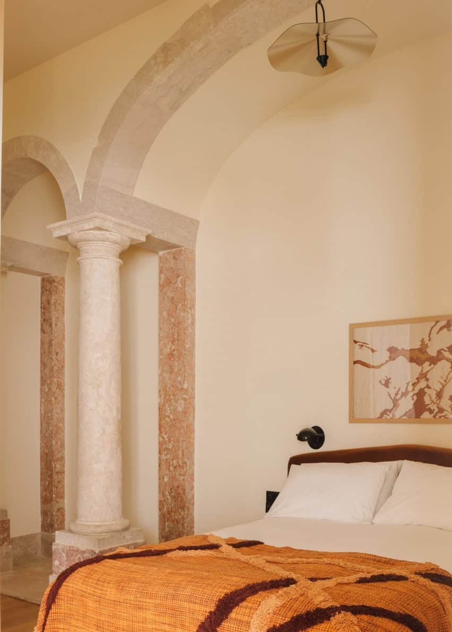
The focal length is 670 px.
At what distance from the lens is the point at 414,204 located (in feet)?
14.4

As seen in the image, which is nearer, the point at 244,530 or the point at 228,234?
the point at 244,530

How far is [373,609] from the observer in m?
2.04

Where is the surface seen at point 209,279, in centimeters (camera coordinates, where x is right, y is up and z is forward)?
(-13, 29, 533)

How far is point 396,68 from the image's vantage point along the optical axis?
14.9 ft

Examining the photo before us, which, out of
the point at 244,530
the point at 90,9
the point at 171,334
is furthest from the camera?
the point at 171,334

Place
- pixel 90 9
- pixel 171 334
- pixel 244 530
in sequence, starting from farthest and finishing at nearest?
pixel 171 334 > pixel 90 9 > pixel 244 530

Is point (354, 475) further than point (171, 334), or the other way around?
point (171, 334)

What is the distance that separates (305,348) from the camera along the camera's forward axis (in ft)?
15.6

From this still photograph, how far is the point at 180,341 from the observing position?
5277 millimetres

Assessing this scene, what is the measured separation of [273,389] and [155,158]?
190 cm

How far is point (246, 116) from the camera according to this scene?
16.5 feet

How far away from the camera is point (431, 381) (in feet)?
13.5

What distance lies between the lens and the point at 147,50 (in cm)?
449

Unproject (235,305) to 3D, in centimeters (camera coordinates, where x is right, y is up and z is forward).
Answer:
(7, 8, 516)

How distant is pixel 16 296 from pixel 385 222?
138 inches

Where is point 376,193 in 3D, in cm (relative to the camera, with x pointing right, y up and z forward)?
(103, 83, 455)

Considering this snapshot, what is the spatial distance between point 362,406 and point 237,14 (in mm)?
2572

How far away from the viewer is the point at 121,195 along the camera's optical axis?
480 centimetres

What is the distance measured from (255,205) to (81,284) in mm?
1460

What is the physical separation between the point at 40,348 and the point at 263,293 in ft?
8.07

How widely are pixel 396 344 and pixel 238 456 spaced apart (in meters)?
1.50
